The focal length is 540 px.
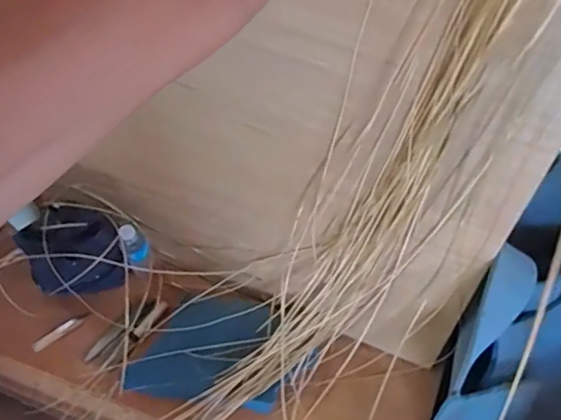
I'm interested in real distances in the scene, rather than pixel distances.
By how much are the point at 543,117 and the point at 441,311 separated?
1.431ft

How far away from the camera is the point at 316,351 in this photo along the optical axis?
107.2cm

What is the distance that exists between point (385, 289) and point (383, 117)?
34.6 cm

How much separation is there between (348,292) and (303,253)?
116 mm

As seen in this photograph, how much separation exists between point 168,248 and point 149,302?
12.2 centimetres

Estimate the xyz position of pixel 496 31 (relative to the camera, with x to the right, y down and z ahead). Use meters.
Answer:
(0.260, -0.213, 0.645)

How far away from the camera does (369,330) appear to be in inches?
43.08

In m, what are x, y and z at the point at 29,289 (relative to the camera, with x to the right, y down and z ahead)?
(-0.554, 0.179, 1.224)

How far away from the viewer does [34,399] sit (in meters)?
1.203

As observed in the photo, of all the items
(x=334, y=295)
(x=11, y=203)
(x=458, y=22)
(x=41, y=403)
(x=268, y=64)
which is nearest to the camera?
(x=11, y=203)

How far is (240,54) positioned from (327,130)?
18.6cm

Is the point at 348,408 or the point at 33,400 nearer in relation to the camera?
the point at 348,408

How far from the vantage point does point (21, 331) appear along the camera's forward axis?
3.923 ft

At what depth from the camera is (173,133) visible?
104.1 cm

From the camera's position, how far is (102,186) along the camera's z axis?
1139 mm

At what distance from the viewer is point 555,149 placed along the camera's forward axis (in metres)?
0.746

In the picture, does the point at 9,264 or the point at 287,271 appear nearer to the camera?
the point at 287,271

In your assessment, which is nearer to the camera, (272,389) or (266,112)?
(266,112)

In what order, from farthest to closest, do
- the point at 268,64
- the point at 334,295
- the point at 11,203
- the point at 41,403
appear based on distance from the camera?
the point at 41,403 > the point at 334,295 > the point at 268,64 > the point at 11,203

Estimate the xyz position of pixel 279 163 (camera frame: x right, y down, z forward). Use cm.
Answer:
(0.0, -8.4, 99.8)

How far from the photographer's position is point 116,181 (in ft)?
3.703

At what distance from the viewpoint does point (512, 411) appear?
3.171ft

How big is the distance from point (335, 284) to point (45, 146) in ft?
2.743
